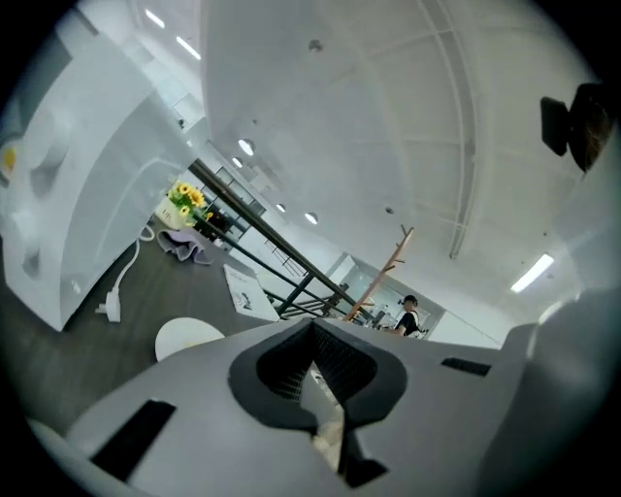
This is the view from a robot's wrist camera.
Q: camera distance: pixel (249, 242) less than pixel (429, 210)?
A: no
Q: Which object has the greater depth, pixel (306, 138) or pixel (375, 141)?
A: pixel (306, 138)
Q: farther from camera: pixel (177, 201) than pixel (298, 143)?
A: no
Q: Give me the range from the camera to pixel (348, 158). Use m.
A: 3.15
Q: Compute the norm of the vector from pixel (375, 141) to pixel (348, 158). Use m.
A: 0.86
